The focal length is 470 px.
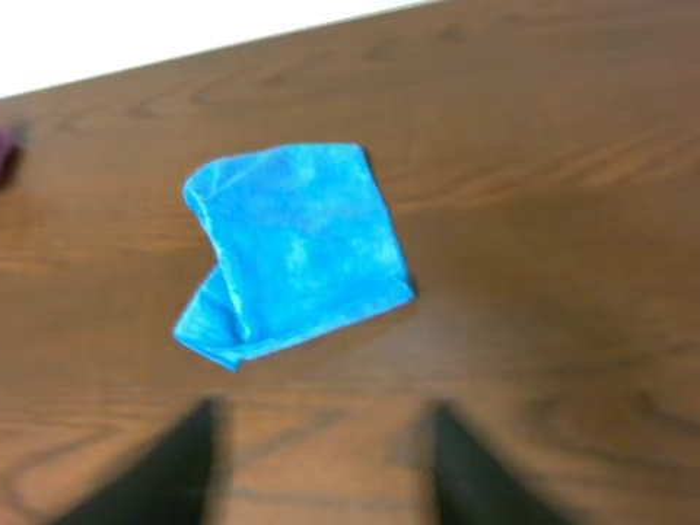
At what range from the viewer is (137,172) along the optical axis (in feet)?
1.82

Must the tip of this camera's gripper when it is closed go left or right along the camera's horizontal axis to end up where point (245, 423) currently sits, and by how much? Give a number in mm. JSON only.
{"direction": "left", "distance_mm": 77}

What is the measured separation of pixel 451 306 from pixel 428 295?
22mm

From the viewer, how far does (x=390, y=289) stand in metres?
0.40

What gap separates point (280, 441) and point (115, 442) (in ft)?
0.47

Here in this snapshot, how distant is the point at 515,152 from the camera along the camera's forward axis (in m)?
0.47

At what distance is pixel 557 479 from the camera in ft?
1.04

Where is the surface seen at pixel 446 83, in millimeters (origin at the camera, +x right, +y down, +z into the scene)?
(109, -202, 539)

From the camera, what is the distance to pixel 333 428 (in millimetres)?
360

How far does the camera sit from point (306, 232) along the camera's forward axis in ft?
1.44

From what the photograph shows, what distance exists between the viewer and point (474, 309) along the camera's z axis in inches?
15.38

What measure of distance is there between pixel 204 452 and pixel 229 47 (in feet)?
2.25

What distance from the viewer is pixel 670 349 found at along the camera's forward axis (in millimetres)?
350

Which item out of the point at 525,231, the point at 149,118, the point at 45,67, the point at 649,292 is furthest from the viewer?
the point at 45,67

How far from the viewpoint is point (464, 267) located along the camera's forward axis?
413mm

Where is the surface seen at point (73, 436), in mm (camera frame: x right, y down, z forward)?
(-238, 150, 392)

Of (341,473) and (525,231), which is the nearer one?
(341,473)

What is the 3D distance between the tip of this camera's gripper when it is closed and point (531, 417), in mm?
290

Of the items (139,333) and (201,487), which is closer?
(201,487)

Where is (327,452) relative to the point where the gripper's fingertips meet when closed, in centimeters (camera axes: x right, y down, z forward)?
(-1.1, 10.7, 25.7)

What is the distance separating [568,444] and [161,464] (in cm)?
32.8

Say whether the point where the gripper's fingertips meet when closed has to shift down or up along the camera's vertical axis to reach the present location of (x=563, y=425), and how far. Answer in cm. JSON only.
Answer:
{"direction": "down", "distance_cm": 7.8}

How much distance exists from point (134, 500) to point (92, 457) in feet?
1.29

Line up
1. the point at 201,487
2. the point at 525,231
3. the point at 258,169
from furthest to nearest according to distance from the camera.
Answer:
the point at 258,169
the point at 525,231
the point at 201,487

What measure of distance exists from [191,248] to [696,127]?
0.49 metres

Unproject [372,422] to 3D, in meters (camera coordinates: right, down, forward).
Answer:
(0.017, 0.120, 0.358)

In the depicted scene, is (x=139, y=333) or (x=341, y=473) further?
(x=139, y=333)
